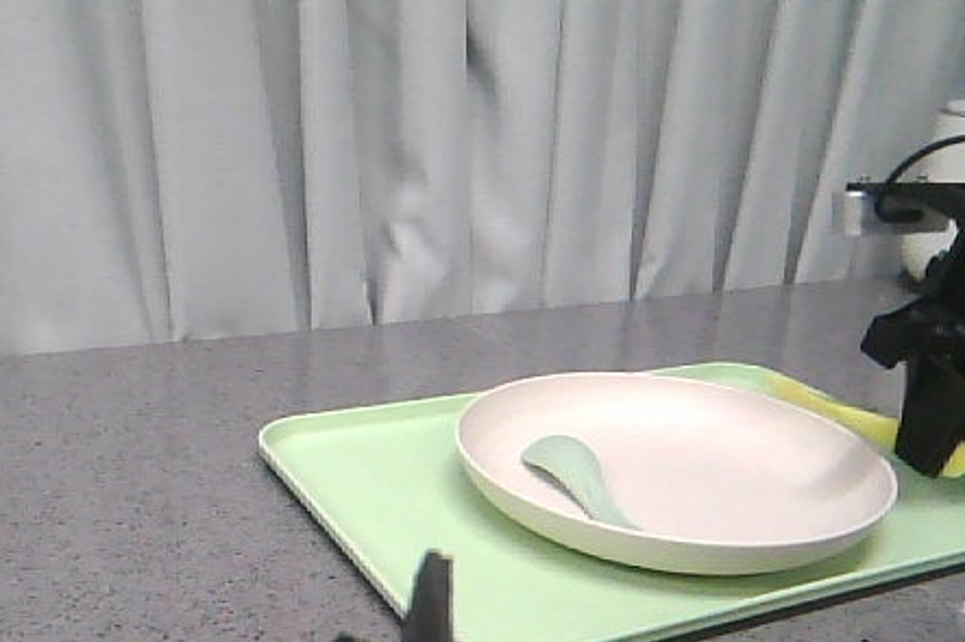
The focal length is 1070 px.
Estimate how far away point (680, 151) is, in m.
0.93
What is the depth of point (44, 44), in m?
0.68
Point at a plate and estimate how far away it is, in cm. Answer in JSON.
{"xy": [735, 479], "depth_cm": 58.6}
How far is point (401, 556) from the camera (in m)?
0.50
